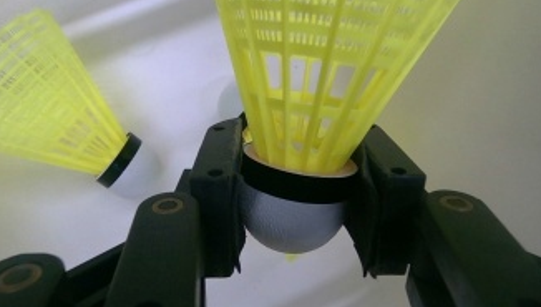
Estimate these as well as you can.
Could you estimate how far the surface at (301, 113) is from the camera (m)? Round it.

The surface at (301, 113) sits about 0.09 m away.

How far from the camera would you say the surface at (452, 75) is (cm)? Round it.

The depth is 21 cm.

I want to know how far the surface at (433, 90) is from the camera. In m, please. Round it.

About 0.21 m.

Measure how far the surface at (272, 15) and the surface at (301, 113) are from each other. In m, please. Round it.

Just about 0.02 m.

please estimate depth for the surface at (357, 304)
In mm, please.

The depth is 199 mm.

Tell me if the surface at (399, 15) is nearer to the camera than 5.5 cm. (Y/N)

N

